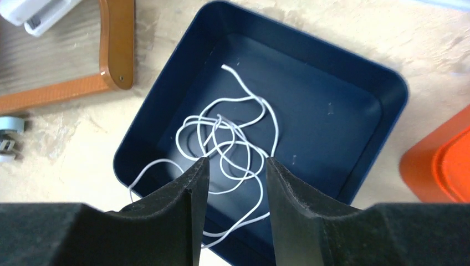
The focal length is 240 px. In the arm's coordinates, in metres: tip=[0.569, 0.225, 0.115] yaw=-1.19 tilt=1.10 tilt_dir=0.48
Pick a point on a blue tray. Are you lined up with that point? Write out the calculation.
Blue tray: pixel (311, 52)
Going straight down, the gripper lands at: (256, 169)
Gap right in the picture ~ 0.055 m
Gap up in the picture ~ 0.099 m
Picture right, in the arm's axes = (cos(yaw), sin(yaw)) = (cos(-1.19), sin(-1.19)) = (0.372, -0.928)
Picture up, in the arm's axes = (-sin(yaw), cos(yaw)) = (0.928, 0.372)
Move = gap right * picture right + gap up * picture up = 0.055 * (0.372, -0.928) + 0.099 * (0.928, 0.372) = (0.112, -0.014) m
Target = tip + move = (0.569, 0.225) + (0.112, -0.014) = (0.681, 0.211) m
Length of the move = sqrt(0.112**2 + (-0.014)**2) = 0.113 m
Lined up (within 0.02 m)? 0.113 >= 0.02, so no
